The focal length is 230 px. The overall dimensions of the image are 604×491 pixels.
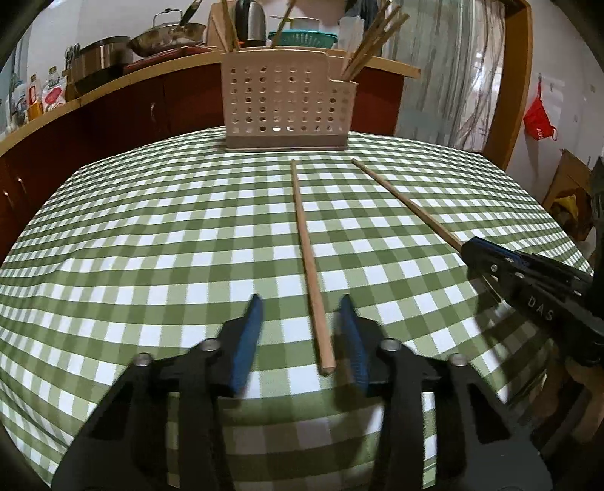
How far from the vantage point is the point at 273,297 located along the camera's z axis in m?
0.136

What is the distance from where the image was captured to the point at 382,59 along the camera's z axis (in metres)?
0.481

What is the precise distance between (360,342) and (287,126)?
290 mm

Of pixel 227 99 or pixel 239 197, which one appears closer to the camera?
pixel 239 197

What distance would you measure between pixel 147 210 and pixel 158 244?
0.061m

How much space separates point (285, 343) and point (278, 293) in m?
0.032

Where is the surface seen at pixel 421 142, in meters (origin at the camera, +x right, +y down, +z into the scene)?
(0.262, -0.219, 0.422)

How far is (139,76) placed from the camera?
423 mm

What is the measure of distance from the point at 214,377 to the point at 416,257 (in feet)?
0.519

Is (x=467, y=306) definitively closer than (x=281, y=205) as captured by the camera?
Yes

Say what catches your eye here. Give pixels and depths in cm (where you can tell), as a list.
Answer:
- wooden counter (113, 87)
- holder (286, 101): 26.5 cm
- green checked tablecloth (150, 246): 16.1 cm
- curtained doorway (471, 76)

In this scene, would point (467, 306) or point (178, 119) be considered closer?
point (467, 306)

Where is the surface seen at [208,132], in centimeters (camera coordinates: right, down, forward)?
(-20.1, -24.0, 43.4)

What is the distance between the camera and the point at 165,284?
0.135m

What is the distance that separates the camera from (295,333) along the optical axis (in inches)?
4.72

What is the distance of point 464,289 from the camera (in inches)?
5.62

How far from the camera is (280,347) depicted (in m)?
0.113

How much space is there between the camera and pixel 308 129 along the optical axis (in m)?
0.298
